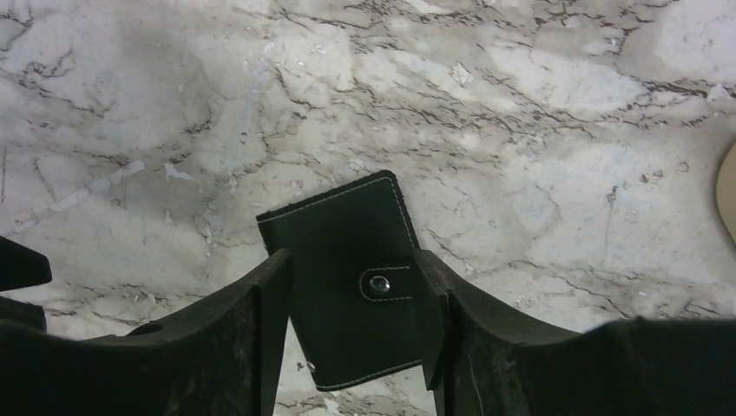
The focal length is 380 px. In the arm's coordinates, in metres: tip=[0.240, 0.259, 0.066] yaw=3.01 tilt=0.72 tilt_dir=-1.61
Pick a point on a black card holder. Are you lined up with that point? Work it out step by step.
Black card holder: at (345, 234)
Spot straight below the gripper: (363, 232)
Offset right in the picture ≈ -0.009 m
Offset up in the picture ≈ -0.001 m
Picture right, in the arm's axes = (cos(yaw), sin(yaw)) = (cos(3.01), sin(3.01)) = (-0.991, 0.131)
Picture up, in the arm's axes = (-sin(yaw), cos(yaw)) = (-0.131, -0.991)
Move = offset right × picture right + offset up × picture up = -0.009 × (-0.991, 0.131) + (-0.001) × (-0.131, -0.991) = (0.009, 0.000) m
Goal = tip + move = (0.240, 0.259) + (0.009, 0.000) = (0.249, 0.259) m
Length of the move = √(0.009² + 0.000²) = 0.009 m
Lined up (within 0.02 m)? 0.009 < 0.02, so yes
